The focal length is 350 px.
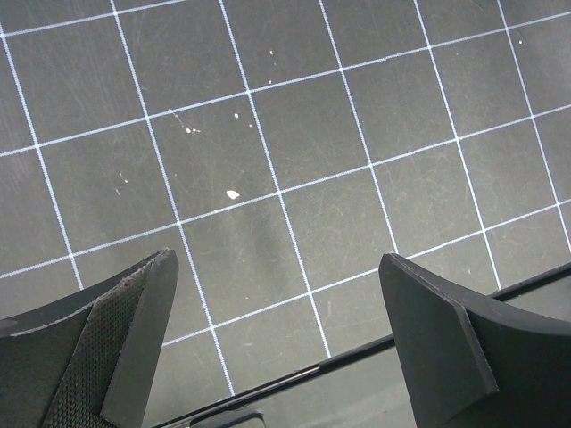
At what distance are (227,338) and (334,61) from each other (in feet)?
1.02

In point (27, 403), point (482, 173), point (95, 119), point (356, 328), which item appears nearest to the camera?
point (27, 403)

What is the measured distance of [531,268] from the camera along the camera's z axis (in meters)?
0.41

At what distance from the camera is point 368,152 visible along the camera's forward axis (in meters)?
0.38

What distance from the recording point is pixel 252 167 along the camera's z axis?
35.9 centimetres

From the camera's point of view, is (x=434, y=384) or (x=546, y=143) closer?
(x=434, y=384)

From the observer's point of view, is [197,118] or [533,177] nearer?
[197,118]

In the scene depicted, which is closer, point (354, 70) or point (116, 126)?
point (116, 126)

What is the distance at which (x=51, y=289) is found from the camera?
325 mm

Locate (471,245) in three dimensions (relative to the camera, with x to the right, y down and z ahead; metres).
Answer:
(0.210, 0.034, 0.395)

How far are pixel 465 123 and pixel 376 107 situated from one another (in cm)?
10.9

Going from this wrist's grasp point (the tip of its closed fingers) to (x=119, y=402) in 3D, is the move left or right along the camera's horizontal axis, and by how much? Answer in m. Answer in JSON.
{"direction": "left", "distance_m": 0.043}

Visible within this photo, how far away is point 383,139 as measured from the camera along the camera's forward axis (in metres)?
0.38

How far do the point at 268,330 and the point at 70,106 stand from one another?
29.2 centimetres

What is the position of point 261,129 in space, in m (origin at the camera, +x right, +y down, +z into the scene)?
(-0.025, -0.089, 0.361)

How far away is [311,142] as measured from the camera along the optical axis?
36.9 centimetres

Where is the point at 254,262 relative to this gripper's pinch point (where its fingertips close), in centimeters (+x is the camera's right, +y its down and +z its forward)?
(-2.9, 2.9, 20.7)

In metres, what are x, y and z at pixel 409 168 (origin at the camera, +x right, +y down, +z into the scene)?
(0.135, -0.052, 0.386)

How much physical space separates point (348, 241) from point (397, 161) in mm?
103

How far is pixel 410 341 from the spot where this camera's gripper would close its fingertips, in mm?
61

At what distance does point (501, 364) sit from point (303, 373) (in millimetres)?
321

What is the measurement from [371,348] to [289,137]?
24.0 cm

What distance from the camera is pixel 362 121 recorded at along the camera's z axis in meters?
0.38

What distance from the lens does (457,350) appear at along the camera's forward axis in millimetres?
85

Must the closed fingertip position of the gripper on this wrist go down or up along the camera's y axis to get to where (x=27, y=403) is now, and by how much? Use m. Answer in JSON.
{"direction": "down", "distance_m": 0.016}

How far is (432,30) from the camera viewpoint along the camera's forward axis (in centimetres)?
39.6

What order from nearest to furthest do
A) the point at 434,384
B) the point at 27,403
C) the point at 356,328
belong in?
the point at 27,403, the point at 434,384, the point at 356,328
